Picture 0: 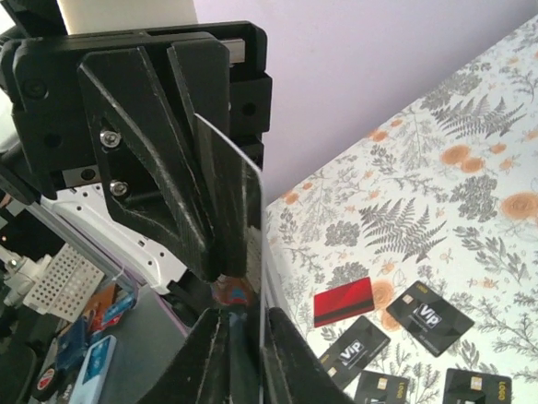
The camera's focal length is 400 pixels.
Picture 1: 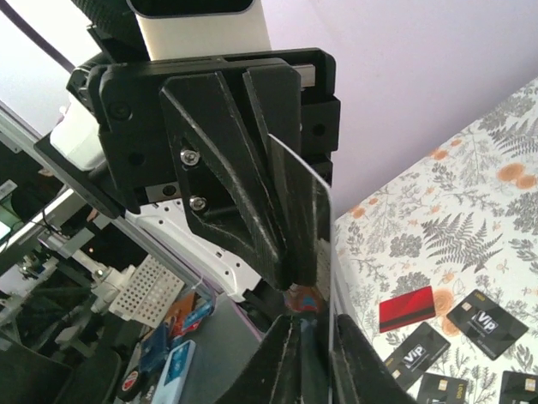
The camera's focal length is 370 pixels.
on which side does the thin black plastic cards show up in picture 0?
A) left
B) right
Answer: B
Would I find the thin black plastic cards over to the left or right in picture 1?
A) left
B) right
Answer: B
